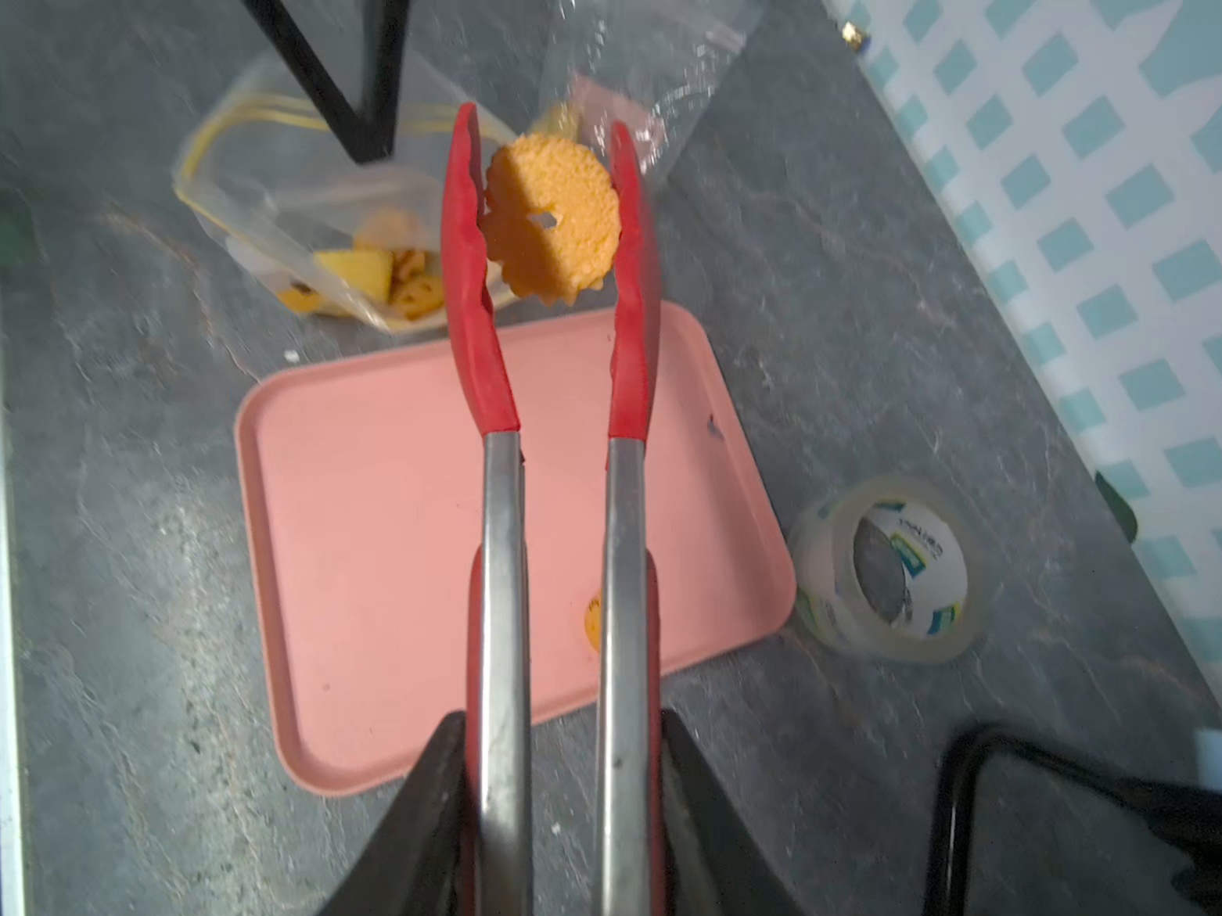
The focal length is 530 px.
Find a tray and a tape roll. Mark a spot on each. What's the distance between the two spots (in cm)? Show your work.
Tray: pixel (359, 447), depth ≈ 32.1 cm
Tape roll: pixel (932, 627), depth ≈ 31.2 cm
Difference across the image ≈ 35.9 cm
Depth difference = 32.1 − 31.2 = 0.9 cm
Total distance = √(difference across the image² + depth difference²) = √(35.9² + 0.9²) = 35.9 cm
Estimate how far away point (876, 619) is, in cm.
29.6
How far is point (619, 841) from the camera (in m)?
0.068
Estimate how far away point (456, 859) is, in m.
0.071
